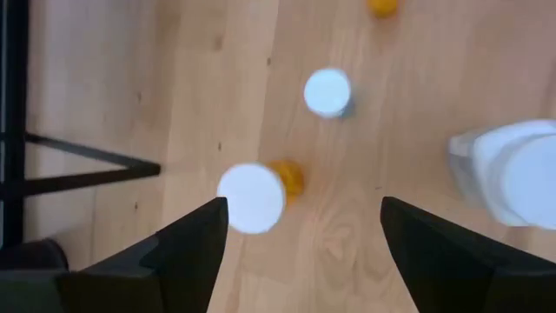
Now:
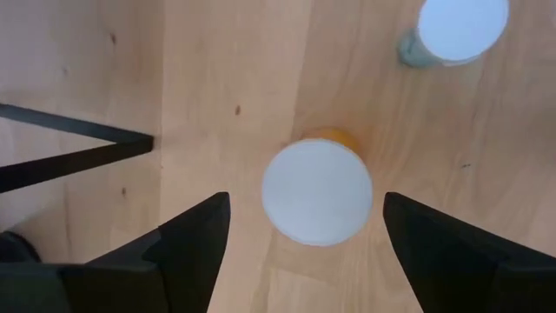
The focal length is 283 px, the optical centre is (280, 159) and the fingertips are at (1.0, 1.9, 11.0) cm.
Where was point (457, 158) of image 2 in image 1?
[372, 182]
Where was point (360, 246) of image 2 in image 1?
[307, 251]
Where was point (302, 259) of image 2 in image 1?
[265, 263]
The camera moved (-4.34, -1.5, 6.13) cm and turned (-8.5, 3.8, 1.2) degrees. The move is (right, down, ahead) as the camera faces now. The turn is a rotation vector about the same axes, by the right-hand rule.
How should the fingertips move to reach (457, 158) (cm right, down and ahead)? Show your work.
Same point in image 1: (372, 182)
Lens distortion: small
Corrected for the turn = (372, 182) rotated by (8.5, -3.8, -1.2) degrees = (352, 138)
Shift in x = 352 − 457 = -105 px
Pixels from centre = 352 − 280 = 72 px
Depth = (focal length × move right − pixels from centre × move ahead) ÷ shift = (283 × (-4.34) − 72 × 6.13) ÷ (-105) = (-1228.22 − 441.36) ÷ (-105) = -1669.58 ÷ (-105) = 15.9 cm
Right of the camera ≈ 10.1 cm
Down from the camera ≈ 0.0 cm
From the fingertips = (right, down, depth) − fingertips = (10.1, 0.0, 15.9) − (1.0, 1.9, 11.0) = (9.1, -1.9, 4.9) cm
Between the fingers? no
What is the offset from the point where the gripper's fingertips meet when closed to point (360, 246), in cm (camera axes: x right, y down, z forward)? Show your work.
Same point in image 1: (307, 251)
Lens distortion: small
Corrected for the turn = (307, 251) rotated by (8.5, -3.8, -1.2) degrees = (289, 206)
Shift in x = 289 − 360 = -71 px
Pixels from centre = 289 − 280 = 9 px
Depth = (focal length × move right − pixels from centre × move ahead) ÷ shift = (283 × (-4.34) − 9 × 6.13) ÷ (-71) = (-1228.22 − 55.17) ÷ (-71) = -1283.39 ÷ (-71) = 18.1 cm
Right of the camera = (x − centre x) × depth ÷ focal length = (360 − 280) × 18.1 ÷ 283 = 5.1 cm
Down from the camera = (y − centre y) × depth ÷ focal length = (246 − 159) × 18.1 ÷ 283 = 5.6 cm
From the fingertips = (right, down, depth) − fingertips = (5.1, 5.6, 18.1) − (1.0, 1.9, 11.0) = (4.1, 3.7, 7.1) cm
Between the fingers? no
